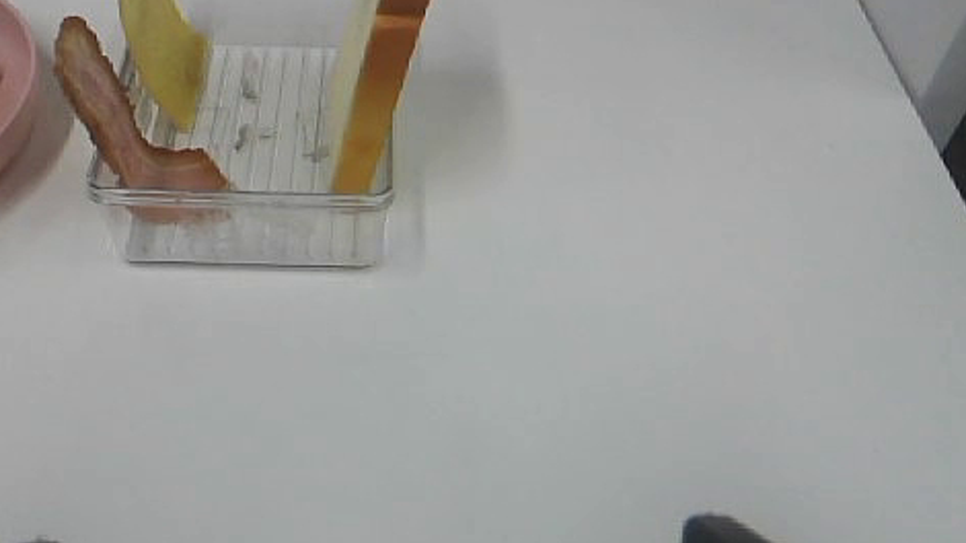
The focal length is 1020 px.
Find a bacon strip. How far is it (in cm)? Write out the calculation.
Location: (93, 87)
Edges: (55, 49), (185, 190)
Apparent span = sqrt((185 - 55)^2 + (190 - 49)^2) = 192 px
Actual span ≈ 7.9 cm
Depth = focal length * actual span / apparent span = 1020 * 7.9 / 192 = 42.0 cm
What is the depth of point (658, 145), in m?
0.531
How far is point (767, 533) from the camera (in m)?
0.387
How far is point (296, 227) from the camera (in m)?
0.453
